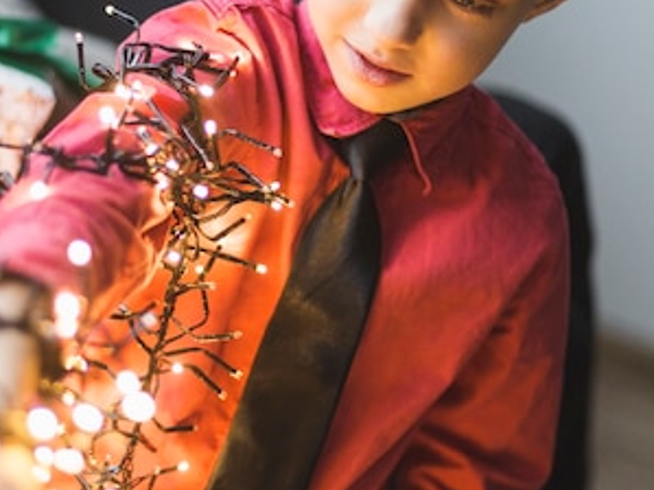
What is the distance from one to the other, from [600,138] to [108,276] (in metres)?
1.58

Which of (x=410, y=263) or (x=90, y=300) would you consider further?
(x=410, y=263)

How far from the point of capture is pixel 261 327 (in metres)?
1.02

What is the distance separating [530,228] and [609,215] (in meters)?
1.31

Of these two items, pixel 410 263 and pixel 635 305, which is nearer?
pixel 410 263

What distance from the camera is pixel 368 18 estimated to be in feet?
3.00

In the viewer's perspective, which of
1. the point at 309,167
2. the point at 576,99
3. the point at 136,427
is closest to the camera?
the point at 136,427

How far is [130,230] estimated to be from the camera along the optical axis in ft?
2.87

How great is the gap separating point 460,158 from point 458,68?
0.14m

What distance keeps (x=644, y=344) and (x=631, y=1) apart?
0.61 meters

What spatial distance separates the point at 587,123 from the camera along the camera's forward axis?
232 cm

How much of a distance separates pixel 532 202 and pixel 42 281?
449 mm

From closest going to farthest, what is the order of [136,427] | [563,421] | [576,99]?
1. [136,427]
2. [563,421]
3. [576,99]

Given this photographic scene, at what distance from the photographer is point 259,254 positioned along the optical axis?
1.01 meters

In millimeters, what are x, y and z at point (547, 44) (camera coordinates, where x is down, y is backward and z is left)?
(-304, -2271, -334)

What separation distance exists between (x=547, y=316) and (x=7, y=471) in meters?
0.53

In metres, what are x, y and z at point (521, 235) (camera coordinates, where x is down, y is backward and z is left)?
(-0.01, -1.10, -0.14)

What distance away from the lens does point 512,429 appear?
1.15m

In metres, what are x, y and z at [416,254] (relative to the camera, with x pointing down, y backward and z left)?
(0.01, -1.06, -0.06)

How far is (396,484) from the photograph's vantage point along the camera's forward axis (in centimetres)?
120

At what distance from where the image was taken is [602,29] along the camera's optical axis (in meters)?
2.23

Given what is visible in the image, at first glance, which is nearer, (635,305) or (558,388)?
(558,388)

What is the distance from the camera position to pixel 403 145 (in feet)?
3.39
